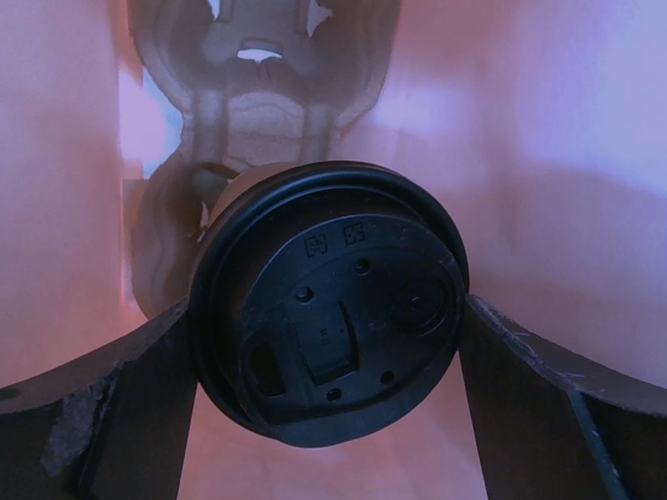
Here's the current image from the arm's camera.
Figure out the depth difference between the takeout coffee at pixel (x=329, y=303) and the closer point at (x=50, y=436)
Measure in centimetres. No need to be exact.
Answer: 5 cm farther.
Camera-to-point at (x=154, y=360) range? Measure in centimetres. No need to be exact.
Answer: 10 cm from the camera.
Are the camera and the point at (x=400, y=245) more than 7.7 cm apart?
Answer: yes
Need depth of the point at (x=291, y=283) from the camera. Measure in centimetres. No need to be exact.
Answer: 11 cm.
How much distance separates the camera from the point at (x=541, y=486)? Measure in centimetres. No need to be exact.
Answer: Its depth is about 9 cm.
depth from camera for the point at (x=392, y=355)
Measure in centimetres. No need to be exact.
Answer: Somewhere near 12 cm.
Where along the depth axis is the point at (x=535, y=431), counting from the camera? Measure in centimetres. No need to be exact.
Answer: The point at (x=535, y=431) sits about 9 cm away.
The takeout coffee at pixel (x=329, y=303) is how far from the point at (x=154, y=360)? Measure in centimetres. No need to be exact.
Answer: It comes to 4 cm.
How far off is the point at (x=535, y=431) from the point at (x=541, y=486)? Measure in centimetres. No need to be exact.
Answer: It comes to 1 cm.
